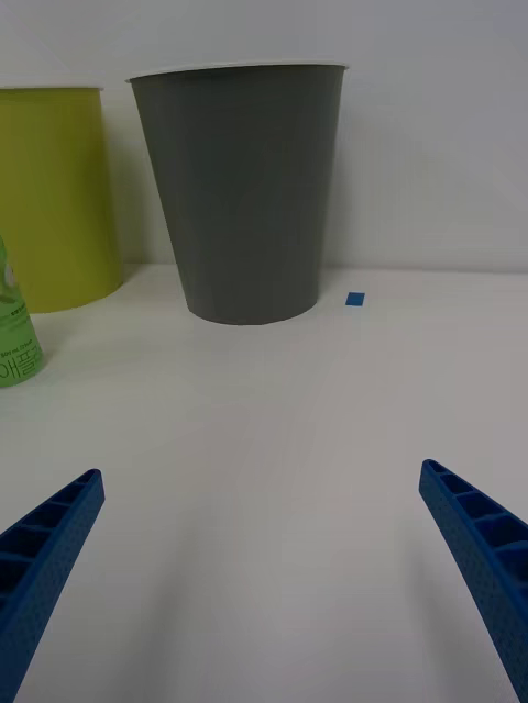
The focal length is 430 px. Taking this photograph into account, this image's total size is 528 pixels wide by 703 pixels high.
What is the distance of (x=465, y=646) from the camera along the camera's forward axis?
7.12 inches

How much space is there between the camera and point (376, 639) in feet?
0.606

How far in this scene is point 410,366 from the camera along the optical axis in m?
0.369

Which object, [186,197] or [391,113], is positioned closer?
[186,197]

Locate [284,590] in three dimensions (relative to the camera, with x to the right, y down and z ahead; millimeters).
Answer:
(10, 114, 206)

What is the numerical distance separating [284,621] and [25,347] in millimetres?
307

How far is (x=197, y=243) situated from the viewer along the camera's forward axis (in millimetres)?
416

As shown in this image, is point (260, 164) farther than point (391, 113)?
No

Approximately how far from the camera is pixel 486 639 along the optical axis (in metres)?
0.183

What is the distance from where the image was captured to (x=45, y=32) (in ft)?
1.707

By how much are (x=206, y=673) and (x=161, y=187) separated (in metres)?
0.383

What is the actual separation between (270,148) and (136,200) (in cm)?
31.5

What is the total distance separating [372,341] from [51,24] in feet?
1.758

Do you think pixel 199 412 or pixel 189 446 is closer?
pixel 189 446

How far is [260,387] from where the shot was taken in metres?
0.353

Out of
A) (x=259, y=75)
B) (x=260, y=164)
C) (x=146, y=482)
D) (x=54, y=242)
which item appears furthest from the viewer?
(x=54, y=242)

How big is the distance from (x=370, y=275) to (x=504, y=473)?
35.1 cm

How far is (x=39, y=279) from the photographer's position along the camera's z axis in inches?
19.08

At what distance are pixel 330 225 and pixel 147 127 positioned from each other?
0.271 metres

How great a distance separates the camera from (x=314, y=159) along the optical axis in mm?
386

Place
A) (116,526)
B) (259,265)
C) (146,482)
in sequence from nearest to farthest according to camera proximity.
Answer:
(116,526) → (146,482) → (259,265)

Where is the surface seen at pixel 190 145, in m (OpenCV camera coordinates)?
(-0.060, -0.174, 0.359)

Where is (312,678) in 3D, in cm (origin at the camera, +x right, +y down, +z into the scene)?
(2.0, 13.3, 17.3)
